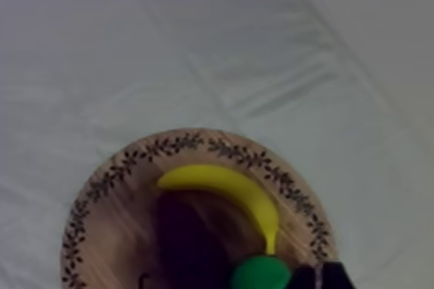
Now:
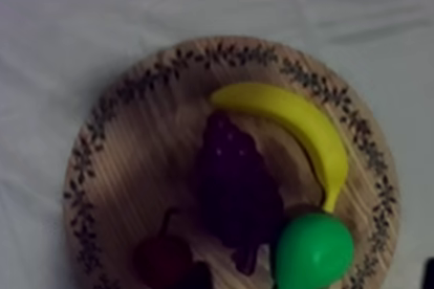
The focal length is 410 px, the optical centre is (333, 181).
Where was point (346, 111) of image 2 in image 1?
[268, 169]
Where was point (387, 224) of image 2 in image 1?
[325, 254]
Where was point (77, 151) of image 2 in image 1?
[65, 244]
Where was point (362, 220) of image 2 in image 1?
[302, 255]
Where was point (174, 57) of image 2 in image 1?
[124, 158]
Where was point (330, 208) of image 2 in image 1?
[272, 251]
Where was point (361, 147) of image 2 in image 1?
[287, 195]
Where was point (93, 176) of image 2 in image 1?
[81, 261]
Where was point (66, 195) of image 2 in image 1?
[64, 279]
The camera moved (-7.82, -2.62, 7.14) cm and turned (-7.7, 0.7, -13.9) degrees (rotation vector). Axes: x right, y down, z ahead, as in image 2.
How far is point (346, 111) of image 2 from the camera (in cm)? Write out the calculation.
Same point in image 1: (268, 169)
Lens distortion: small
With the camera's turn undone = (268, 169) rotated by (7.7, -0.7, 13.9) degrees = (273, 97)
Disparity in x = 273 - 346 = -73 px
Pixels from centre = 273 - 333 = -60 px
Depth = (focal length * move right - pixels from centre * move ahead) / disparity = (410 * (-7.82) - (-60) * 7.14) / (-73) = (-3206.2 - (-428.4)) / (-73) = -2777.8 / (-73) = 38.1 cm
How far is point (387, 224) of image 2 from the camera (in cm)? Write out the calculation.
Same point in image 1: (325, 254)
Lens distortion: small
With the camera's turn undone = (325, 254) rotated by (7.7, -0.7, 13.9) degrees = (310, 194)
Disparity in x = 310 - 387 = -77 px
Pixels from centre = 310 - 333 = -23 px
Depth = (focal length * move right - pixels from centre * move ahead) / disparity = (410 * (-7.82) - (-23) * 7.14) / (-77) = (-3206.2 - (-164.22)) / (-77) = -3041.98 / (-77) = 39.5 cm
